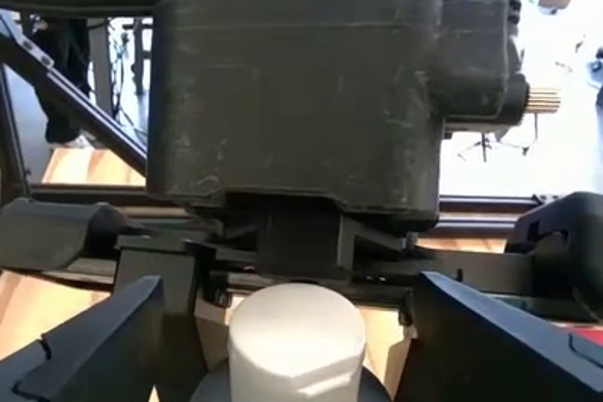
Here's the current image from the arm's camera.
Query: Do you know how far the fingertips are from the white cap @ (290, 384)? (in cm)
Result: 2.6
